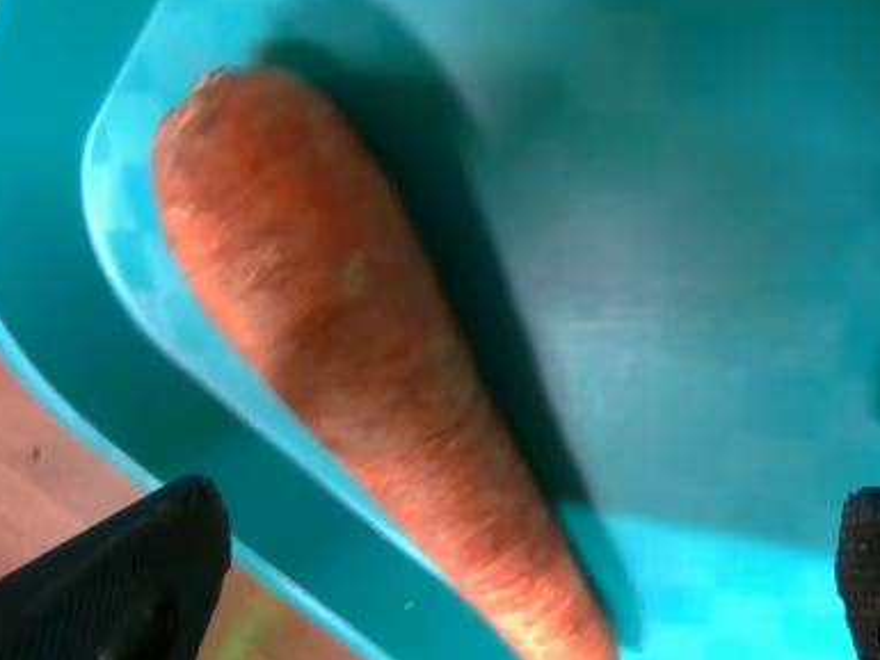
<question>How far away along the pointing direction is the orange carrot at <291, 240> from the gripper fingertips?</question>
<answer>The forward offset of the orange carrot at <291, 240> from the gripper's fingertips along the tool axis is 0.3 inches.</answer>
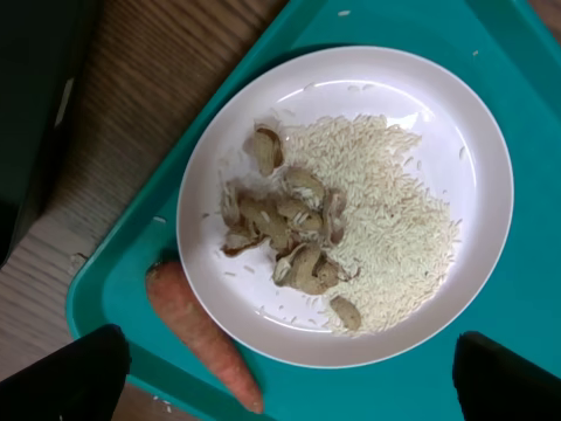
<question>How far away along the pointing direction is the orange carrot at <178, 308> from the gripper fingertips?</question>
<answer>The forward offset of the orange carrot at <178, 308> from the gripper's fingertips along the tool axis is 3.5 inches.</answer>
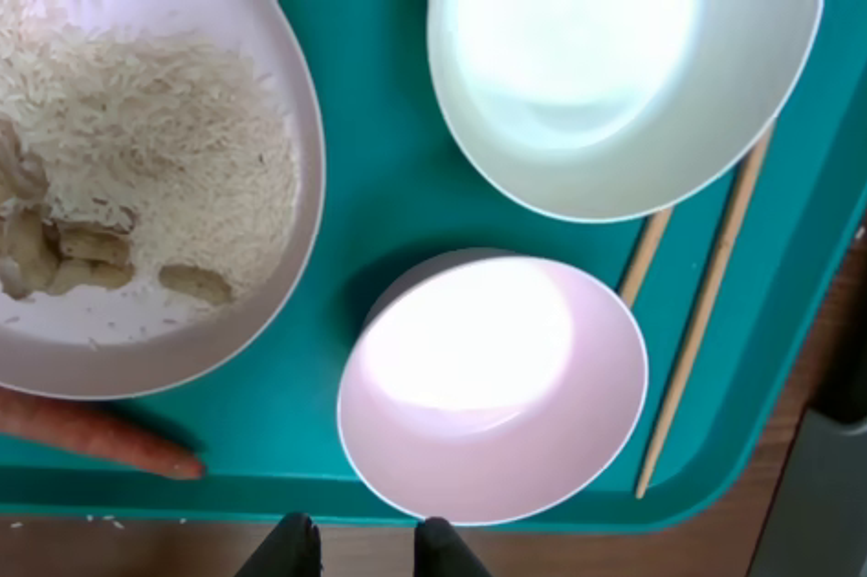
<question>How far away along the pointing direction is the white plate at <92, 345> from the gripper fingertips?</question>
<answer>The forward offset of the white plate at <92, 345> from the gripper's fingertips along the tool axis is 5.9 inches.</answer>
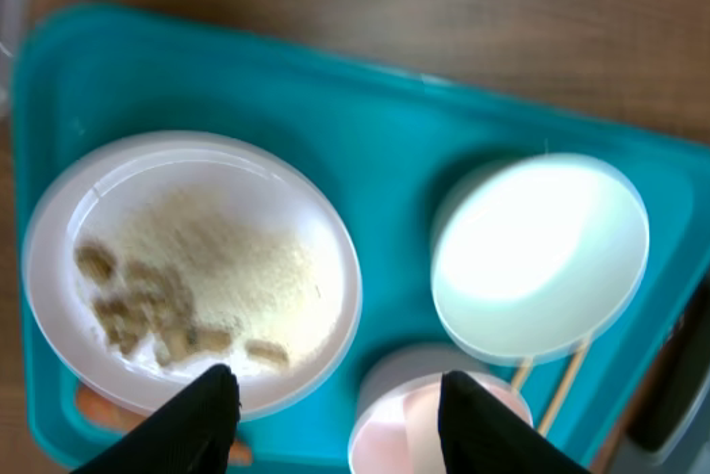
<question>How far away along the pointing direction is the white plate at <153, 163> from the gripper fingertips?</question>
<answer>The forward offset of the white plate at <153, 163> from the gripper's fingertips along the tool axis is 6.1 inches.</answer>
